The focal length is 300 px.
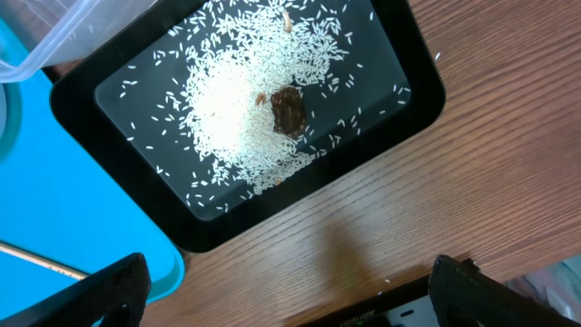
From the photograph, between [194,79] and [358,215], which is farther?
[358,215]

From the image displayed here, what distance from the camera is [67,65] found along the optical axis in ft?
0.824

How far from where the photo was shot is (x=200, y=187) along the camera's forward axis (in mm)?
299

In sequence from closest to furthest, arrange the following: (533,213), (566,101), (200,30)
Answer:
(200,30) → (566,101) → (533,213)

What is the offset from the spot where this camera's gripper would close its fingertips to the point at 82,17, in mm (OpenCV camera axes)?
(-106, -109, 55)

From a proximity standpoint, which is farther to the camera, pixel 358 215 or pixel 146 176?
pixel 358 215

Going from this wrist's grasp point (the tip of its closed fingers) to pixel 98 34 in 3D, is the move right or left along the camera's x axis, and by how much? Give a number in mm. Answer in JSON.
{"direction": "left", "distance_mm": 124}

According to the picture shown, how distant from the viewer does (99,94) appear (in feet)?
0.855

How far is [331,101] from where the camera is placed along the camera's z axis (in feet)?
0.886

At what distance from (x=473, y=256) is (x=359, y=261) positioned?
0.138 meters

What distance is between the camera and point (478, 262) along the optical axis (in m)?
0.353

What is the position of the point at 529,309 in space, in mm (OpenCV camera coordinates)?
(50, 30, 61)

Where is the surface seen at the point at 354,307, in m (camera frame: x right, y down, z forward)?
(0.079, 0.172, 0.347)

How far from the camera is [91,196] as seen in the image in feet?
0.972

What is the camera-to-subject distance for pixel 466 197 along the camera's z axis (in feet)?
1.043

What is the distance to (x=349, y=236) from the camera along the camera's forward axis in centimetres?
33.1

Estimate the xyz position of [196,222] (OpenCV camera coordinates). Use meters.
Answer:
(-0.096, 0.063, 0.310)

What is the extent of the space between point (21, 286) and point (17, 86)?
23.4 cm

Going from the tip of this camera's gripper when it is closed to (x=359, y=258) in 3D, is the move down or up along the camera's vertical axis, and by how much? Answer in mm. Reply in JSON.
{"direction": "down", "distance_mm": 77}

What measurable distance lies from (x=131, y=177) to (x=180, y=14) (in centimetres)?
14.8

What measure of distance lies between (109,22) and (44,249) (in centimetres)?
27.2

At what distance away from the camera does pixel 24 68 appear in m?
0.154

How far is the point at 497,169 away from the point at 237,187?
0.271 m

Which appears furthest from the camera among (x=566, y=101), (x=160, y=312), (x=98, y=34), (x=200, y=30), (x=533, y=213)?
(x=160, y=312)

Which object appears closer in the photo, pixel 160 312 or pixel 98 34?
pixel 98 34

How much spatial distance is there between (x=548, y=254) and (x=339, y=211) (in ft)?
0.880

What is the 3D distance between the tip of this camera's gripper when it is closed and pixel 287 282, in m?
0.279
